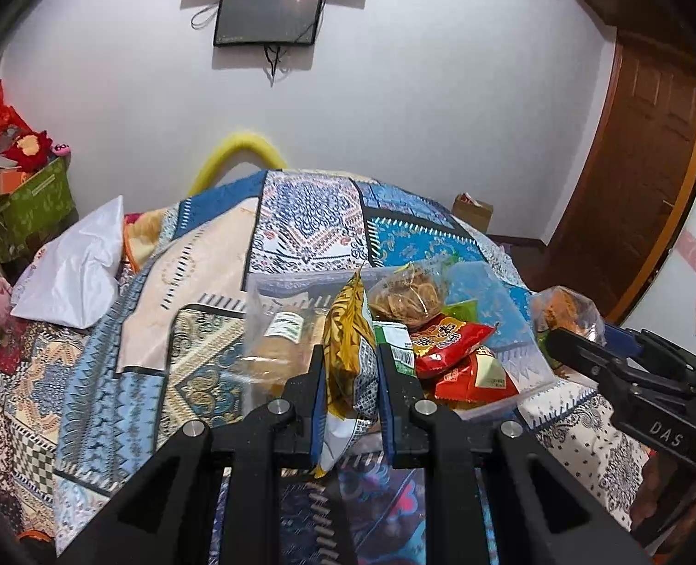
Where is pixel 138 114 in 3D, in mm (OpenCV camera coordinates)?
(-918, -727, 808)

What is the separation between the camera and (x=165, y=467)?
0.05 metres

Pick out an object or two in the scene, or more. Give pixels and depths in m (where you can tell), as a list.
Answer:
- patterned blue quilt (308, 223): 0.407 m
- bread bag (280, 348): 0.183 m
- white pillow (78, 269)
- wooden door (648, 168)
- clear plastic box (529, 375)

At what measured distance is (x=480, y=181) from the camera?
143.9cm

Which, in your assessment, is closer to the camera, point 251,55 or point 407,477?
point 407,477

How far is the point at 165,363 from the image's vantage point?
24.0cm

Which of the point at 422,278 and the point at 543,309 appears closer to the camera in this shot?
the point at 543,309

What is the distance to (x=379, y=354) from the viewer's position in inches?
4.18

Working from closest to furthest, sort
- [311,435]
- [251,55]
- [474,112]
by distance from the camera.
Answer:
[311,435] < [251,55] < [474,112]

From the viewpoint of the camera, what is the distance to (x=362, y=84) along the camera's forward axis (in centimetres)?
99.3

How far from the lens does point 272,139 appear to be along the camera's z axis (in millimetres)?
1084

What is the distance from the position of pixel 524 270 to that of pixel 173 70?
2.27m

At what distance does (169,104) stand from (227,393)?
4.017 feet

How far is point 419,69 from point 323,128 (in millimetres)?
524

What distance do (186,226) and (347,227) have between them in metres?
0.32

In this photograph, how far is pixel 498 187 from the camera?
4.870 ft

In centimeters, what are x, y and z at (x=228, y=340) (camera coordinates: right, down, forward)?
(-12.9, 6.3, 28.2)

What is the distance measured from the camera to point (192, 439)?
60 millimetres
